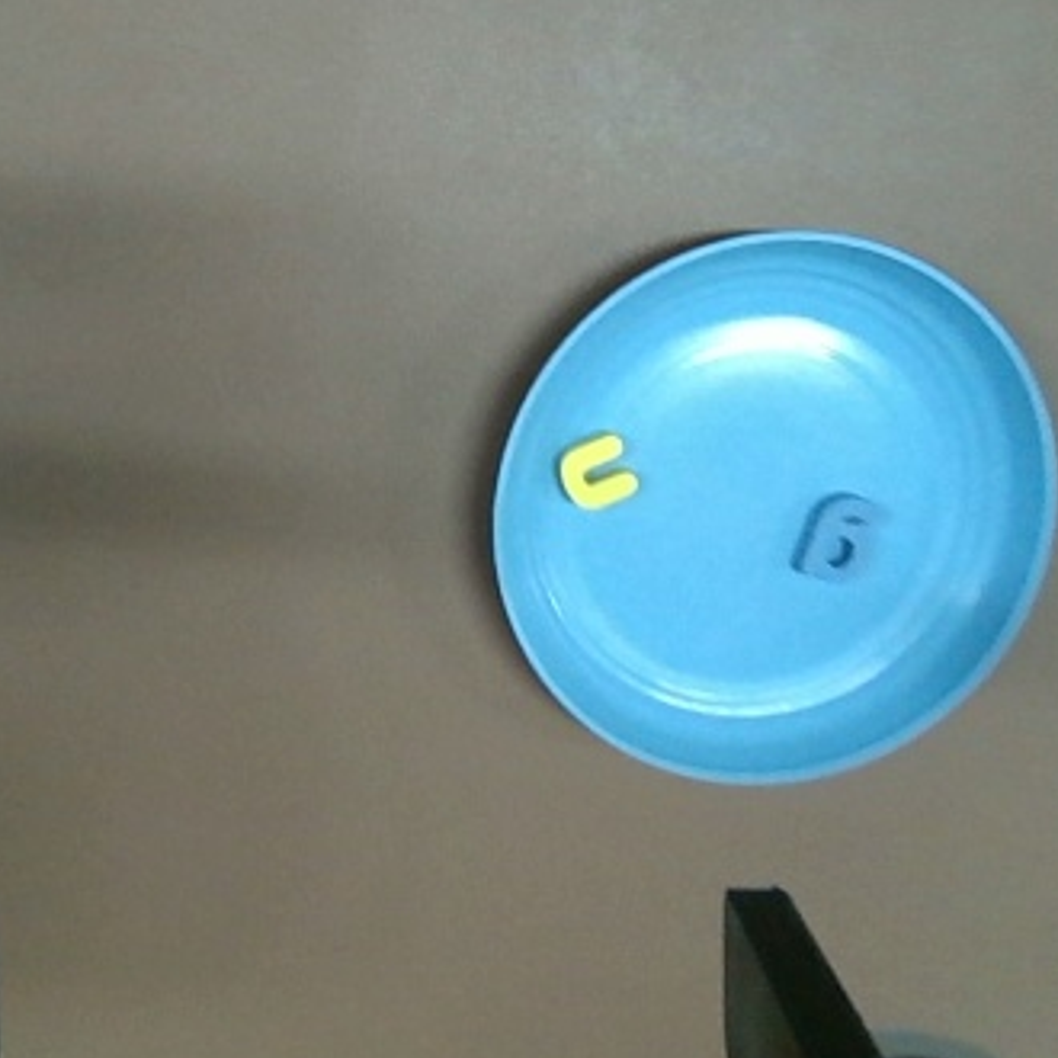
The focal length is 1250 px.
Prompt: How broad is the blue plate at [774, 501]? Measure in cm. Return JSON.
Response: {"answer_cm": 19.5}

